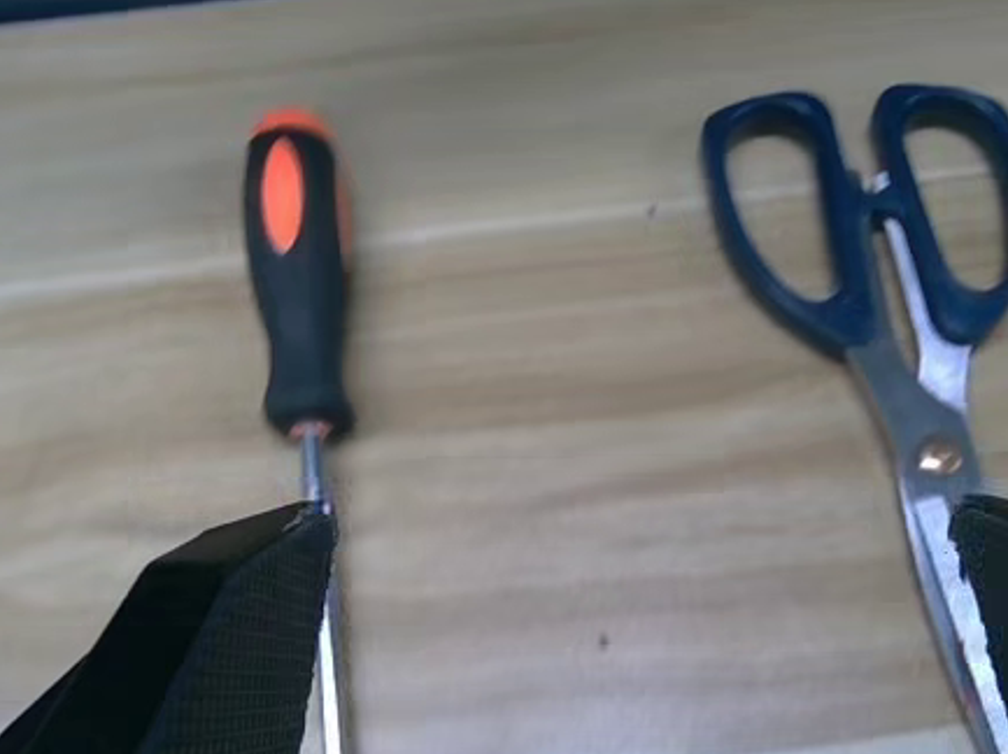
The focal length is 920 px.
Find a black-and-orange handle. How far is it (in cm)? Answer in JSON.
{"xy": [299, 224], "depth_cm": 22.0}
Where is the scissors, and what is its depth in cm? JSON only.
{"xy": [846, 324], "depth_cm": 22.3}
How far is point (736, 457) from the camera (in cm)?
21.5
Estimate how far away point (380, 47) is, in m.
0.276
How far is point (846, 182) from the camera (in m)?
0.241
